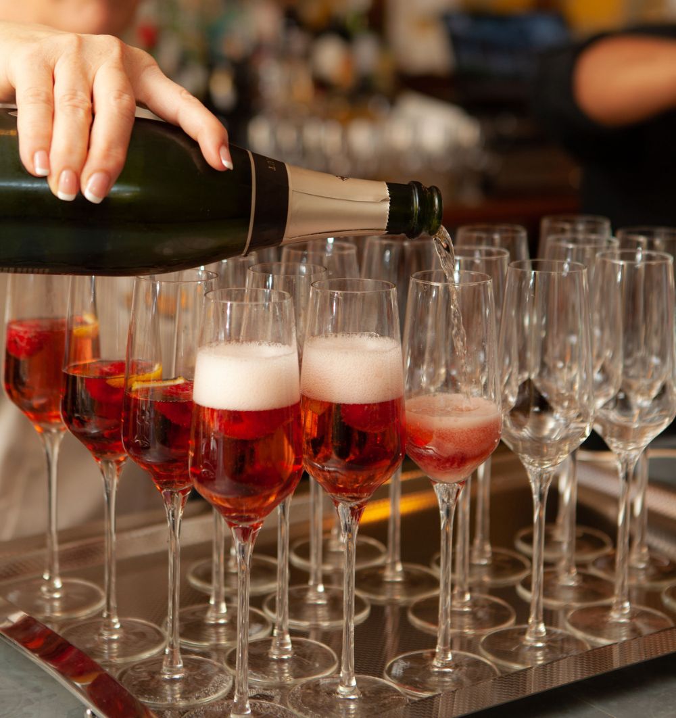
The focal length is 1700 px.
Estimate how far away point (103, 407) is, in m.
0.99
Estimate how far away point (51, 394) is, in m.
1.07
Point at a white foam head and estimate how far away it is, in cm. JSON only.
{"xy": [247, 376], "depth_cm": 87.6}
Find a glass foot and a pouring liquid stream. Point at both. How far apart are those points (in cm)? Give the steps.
Glass foot: pixel (176, 687), depth ≈ 95.7 cm
Pouring liquid stream: pixel (453, 309), depth ≈ 95.9 cm
Difference across the image ≈ 26.4 cm
Depth difference = 95.9 − 95.7 = 0.2 cm
Total distance = √(difference across the image² + depth difference²) = √(26.4² + 0.2²) = 26.4 cm
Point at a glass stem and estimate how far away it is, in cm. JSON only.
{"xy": [348, 600], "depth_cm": 94.2}
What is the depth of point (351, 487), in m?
0.94
